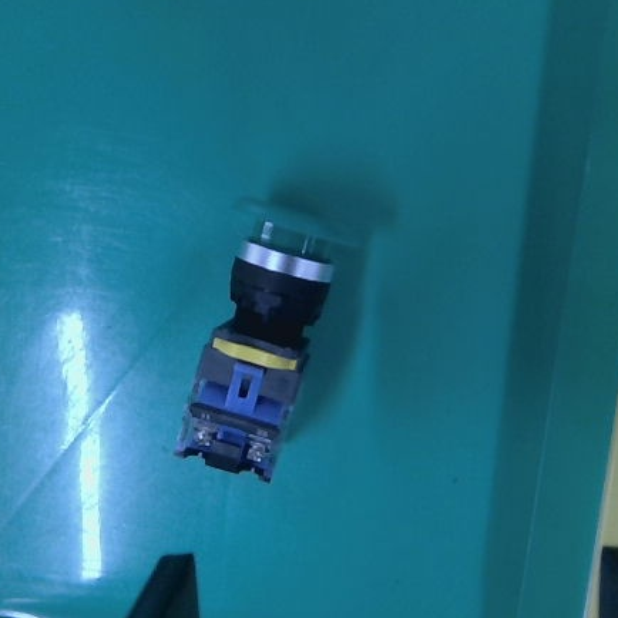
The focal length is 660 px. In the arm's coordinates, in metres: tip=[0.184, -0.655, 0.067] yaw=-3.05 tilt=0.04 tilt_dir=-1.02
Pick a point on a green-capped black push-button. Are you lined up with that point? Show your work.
Green-capped black push-button: pixel (252, 363)
Going straight down, the gripper lands at: (383, 480)
Gap right in the picture: about -0.037 m
Gap up in the picture: about 0.046 m
Picture right, in the arm's axes = (cos(yaw), sin(yaw)) = (cos(-3.05), sin(-3.05)) = (-0.996, -0.091)
Picture up, in the arm's axes = (-sin(yaw), cos(yaw)) = (0.091, -0.996)
Move = gap right * picture right + gap up * picture up = -0.037 * (-0.996, -0.091) + 0.046 * (0.091, -0.996) = (0.041, -0.042) m
Target = tip + move = (0.184, -0.655) + (0.041, -0.042) = (0.225, -0.697) m
Distance to move = sqrt(0.041^2 + (-0.042)^2) = 0.059 m
Lined up (within 0.02 m)? 0.059 >= 0.02, so no
